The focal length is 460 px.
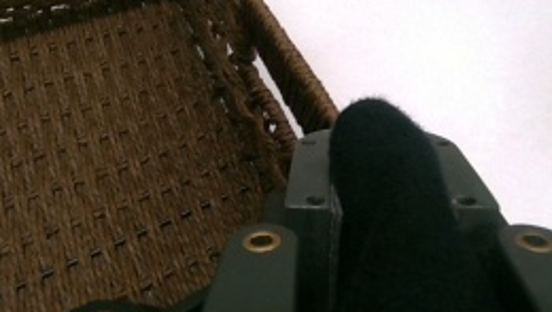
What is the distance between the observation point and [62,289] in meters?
0.247

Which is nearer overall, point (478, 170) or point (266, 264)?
point (266, 264)

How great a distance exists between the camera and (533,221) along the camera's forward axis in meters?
0.271

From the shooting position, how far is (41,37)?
332 mm

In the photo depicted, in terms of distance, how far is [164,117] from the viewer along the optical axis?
302 millimetres

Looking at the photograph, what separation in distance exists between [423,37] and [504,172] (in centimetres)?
12.8

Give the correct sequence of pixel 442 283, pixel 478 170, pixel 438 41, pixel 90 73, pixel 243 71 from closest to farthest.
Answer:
pixel 442 283
pixel 243 71
pixel 478 170
pixel 90 73
pixel 438 41

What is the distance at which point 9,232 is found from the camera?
0.860 feet

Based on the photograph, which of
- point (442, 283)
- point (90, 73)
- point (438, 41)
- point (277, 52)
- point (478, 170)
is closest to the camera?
point (442, 283)

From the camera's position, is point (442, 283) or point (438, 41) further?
point (438, 41)

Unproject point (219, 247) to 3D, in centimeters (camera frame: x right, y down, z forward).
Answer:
(-3.0, 5.0, 25.9)

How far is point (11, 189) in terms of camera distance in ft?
0.902

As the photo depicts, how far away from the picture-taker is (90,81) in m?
0.316

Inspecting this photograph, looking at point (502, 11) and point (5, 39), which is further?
point (502, 11)

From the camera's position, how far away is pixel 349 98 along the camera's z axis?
319 mm

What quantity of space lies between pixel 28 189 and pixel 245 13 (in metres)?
0.161

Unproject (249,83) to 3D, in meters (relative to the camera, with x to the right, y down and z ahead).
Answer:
(-0.013, -0.039, 0.250)

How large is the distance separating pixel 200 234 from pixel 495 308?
0.211 meters

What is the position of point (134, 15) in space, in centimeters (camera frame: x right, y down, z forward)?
(-10.2, -10.3, 34.6)

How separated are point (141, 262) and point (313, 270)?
0.191 m

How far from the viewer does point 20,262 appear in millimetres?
254

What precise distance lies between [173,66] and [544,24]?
305 millimetres

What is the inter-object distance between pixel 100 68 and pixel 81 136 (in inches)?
2.11
